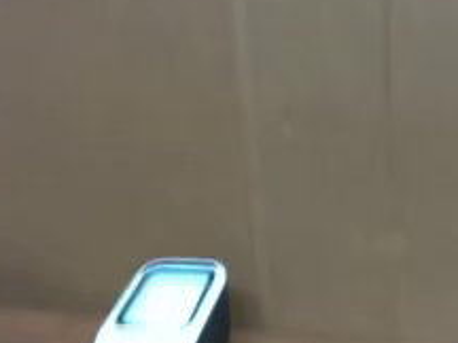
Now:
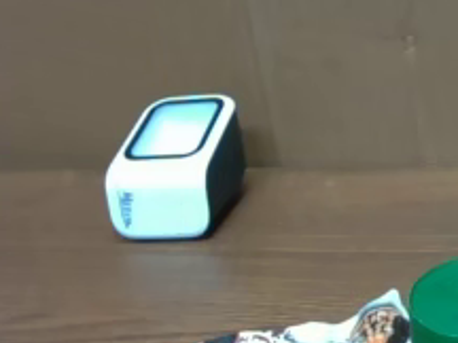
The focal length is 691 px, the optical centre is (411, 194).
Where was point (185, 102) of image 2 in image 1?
[179, 270]
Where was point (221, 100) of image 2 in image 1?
[213, 271]
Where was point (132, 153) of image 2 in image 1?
[123, 320]
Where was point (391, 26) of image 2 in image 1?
[381, 215]
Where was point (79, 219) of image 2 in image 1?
out of view
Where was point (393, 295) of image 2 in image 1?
out of view
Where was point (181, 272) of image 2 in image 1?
out of view
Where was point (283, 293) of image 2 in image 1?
out of view
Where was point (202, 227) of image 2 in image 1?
out of view
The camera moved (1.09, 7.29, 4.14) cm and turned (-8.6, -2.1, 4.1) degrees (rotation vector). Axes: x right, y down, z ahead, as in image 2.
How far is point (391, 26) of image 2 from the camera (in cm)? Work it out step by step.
Match in image 1: (381, 215)
Lens distortion: small
Corrected for the turn = (381, 215) rotated by (8.6, 2.1, -4.1) degrees = (404, 112)
Shift in y = 112 - 26 = 86 px
Pixels from centre = 112 - 194 = -82 px
Depth = (focal length * move down - pixels from centre * move ahead) / shift = (691 * 7.29 - (-82) * 4.14) / 86 = (5037.39 - (-339.48)) / 86 = 5376.87 / 86 = 62.5 cm
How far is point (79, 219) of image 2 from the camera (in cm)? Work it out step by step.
Match in image 1: out of view, so can't triangulate
Depth by eye: about 63.6 cm
